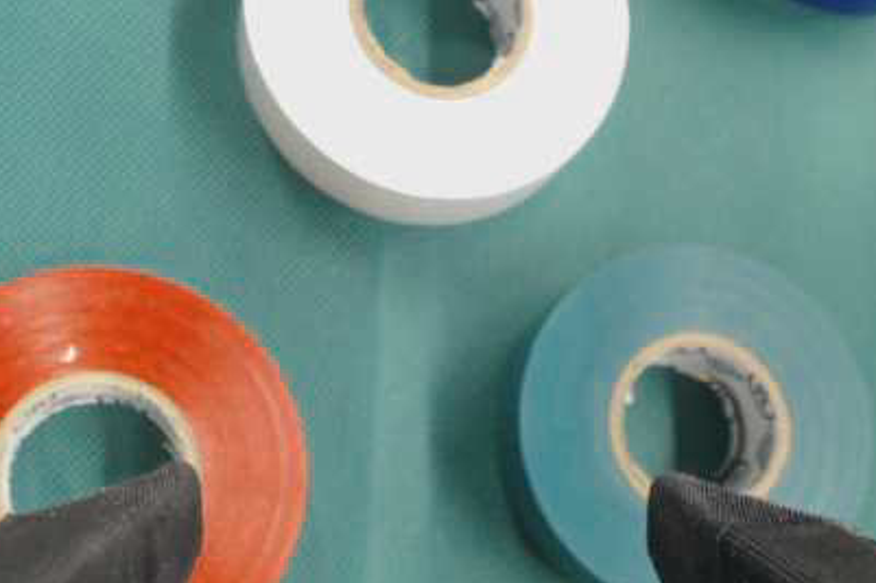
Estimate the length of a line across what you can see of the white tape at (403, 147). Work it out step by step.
Actual size: about 7.4 cm
Edges: (243, 76), (621, 76)
Apparent size = 621 - 243 = 378 px
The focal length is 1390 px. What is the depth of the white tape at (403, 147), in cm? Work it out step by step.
Depth = focal length * actual size / apparent size = 1390 * 7.4 / 378 = 27.2 cm
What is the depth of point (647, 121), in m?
0.296
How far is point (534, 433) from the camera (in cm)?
26.1
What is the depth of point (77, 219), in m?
0.267
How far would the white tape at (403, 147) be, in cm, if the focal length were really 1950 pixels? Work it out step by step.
Depth = focal length * actual size / apparent size = 1950 * 7.4 / 378 = 38.2 cm
